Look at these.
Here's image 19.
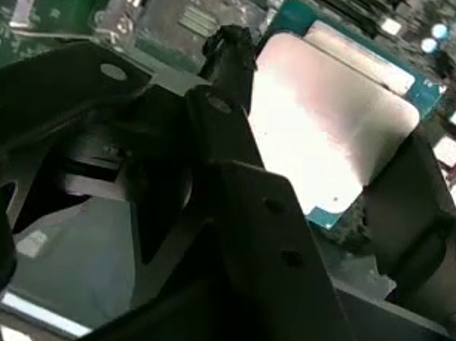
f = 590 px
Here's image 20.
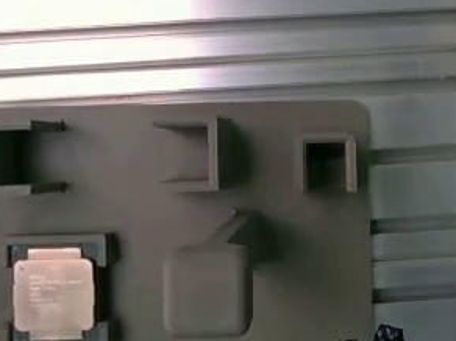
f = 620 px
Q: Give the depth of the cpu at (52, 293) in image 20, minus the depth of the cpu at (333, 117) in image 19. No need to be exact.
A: 21 centimetres
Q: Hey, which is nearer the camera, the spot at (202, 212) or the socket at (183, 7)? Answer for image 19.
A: the spot at (202, 212)
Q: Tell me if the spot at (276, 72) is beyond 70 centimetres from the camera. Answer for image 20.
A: no
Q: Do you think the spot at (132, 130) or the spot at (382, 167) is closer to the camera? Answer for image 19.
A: the spot at (132, 130)
